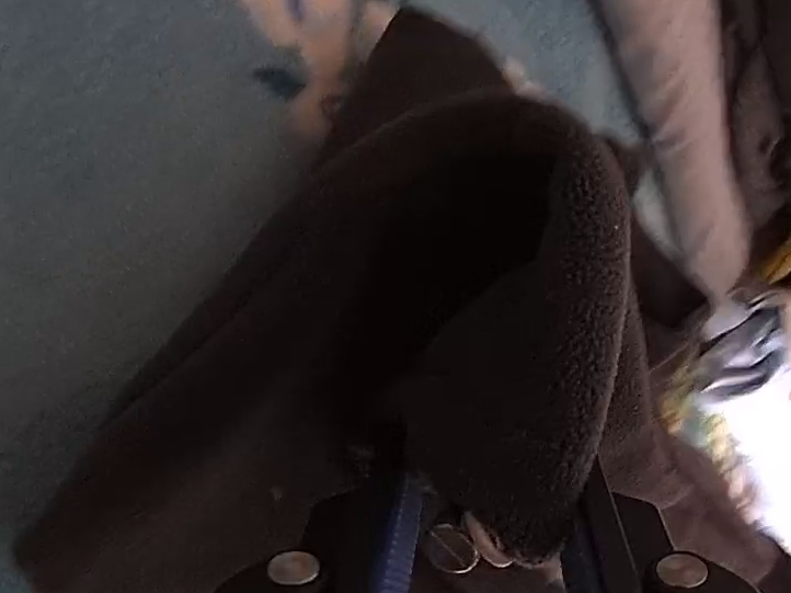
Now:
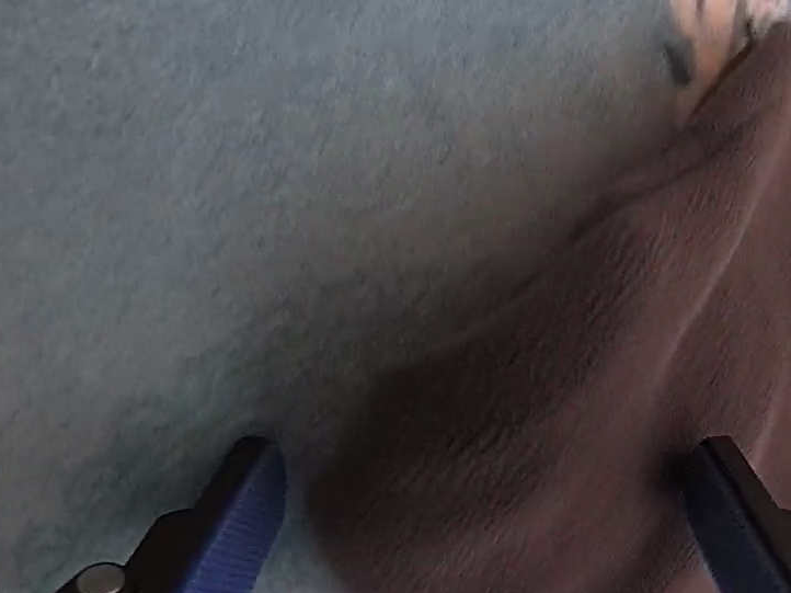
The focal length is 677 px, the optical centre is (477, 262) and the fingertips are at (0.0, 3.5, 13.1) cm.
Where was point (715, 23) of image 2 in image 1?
[324, 10]
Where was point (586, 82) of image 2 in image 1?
[171, 158]
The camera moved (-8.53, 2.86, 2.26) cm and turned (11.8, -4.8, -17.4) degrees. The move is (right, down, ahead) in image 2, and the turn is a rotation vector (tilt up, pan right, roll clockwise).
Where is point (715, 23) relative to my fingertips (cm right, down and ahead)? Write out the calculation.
Match in image 1: (324, 10)
Lens distortion: too large to triangulate
Depth by eye ≈ 19.1 cm
Right of the camera ≈ 7.4 cm
Down from the camera ≈ -7.4 cm
Offset = (right, down, depth) − fingertips = (7.4, -7.4, 19.1) − (0.0, 3.5, 13.1) = (7.4, -10.9, 6.0) cm
Between the fingers? no
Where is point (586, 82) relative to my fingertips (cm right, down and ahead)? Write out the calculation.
Match in image 1: (171, 158)
Lens distortion: too large to triangulate
Depth by eye ≈ 15.1 cm
Right of the camera ≈ 2.5 cm
Down from the camera ≈ -4.2 cm
Offset = (right, down, depth) − fingertips = (2.5, -4.2, 15.1) − (0.0, 3.5, 13.1) = (2.5, -7.7, 2.0) cm
Between the fingers? no
